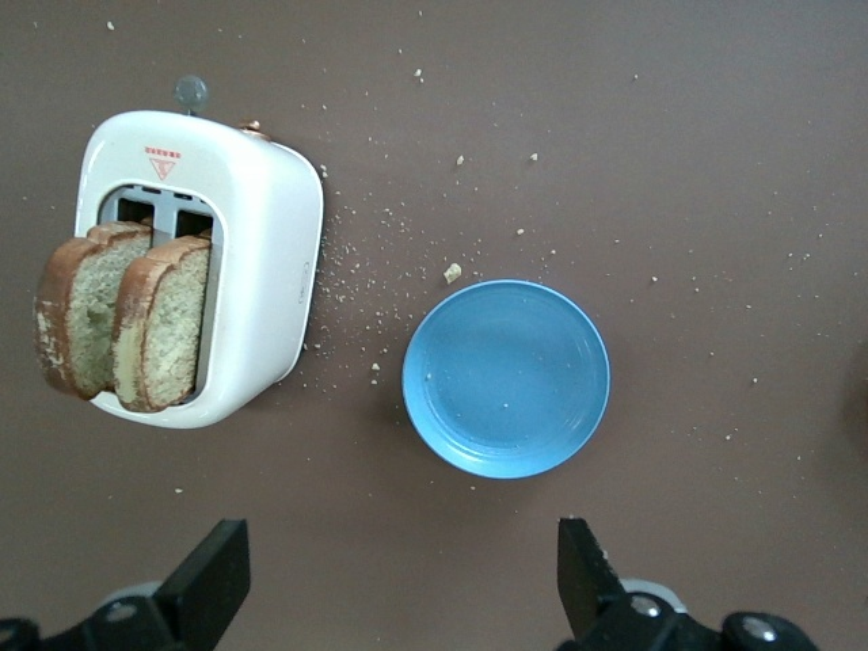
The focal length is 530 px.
Prompt: Width across the blue plate, please. (Unit: cm)
Response: 19.6 cm

Prompt: Quick one: the blue plate or the toaster, which is farther out from the camera?
Response: The blue plate

Prompt: What's the distance from my viewpoint to the toast at (x=76, y=294) in cm?
Response: 30.1 cm

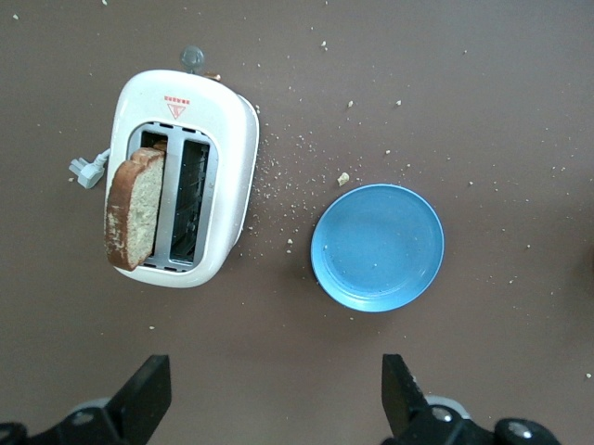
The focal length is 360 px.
Prompt: Quick one: the toaster or the blue plate, which is farther out from the camera?
Response: The blue plate

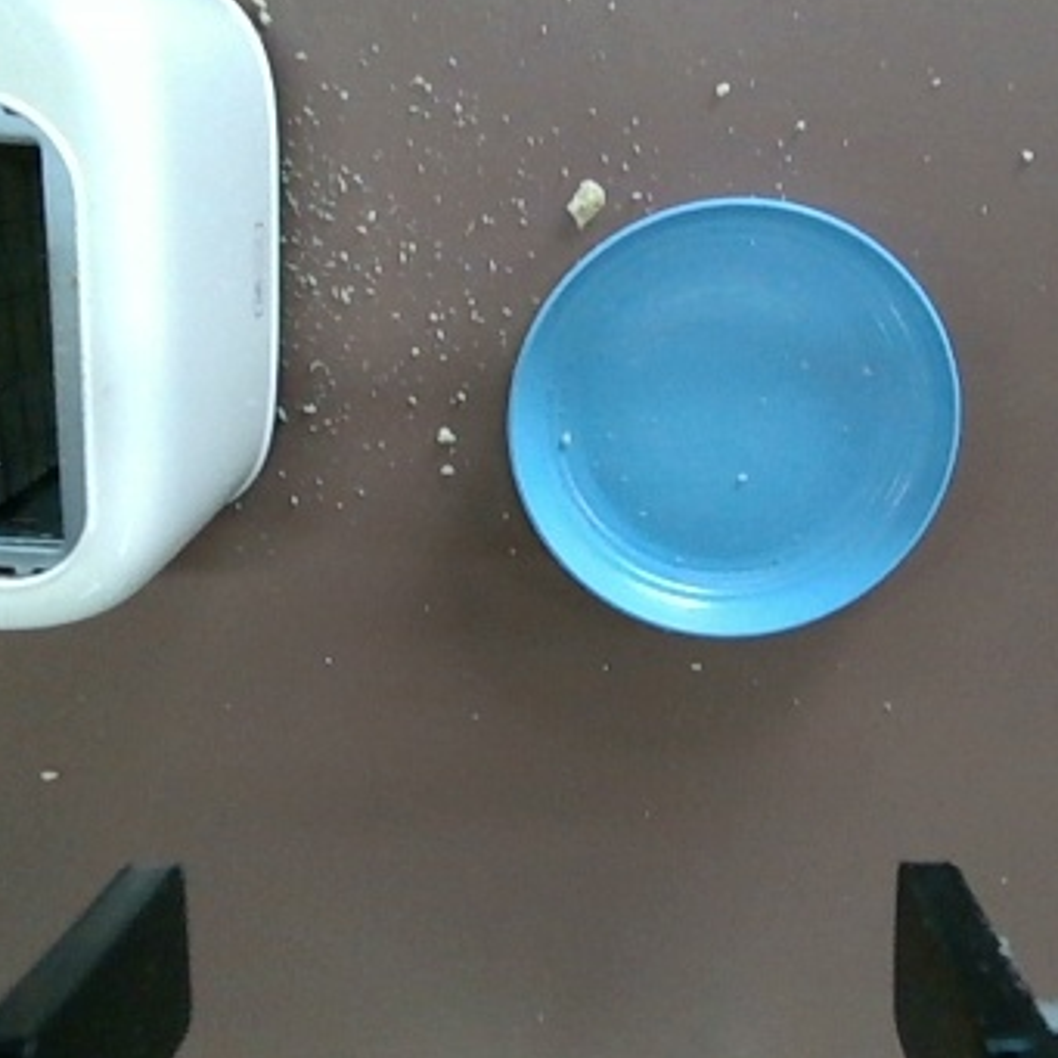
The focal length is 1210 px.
Prompt: Quick one: the toaster or the blue plate, which is farther out from the camera?
Response: The blue plate

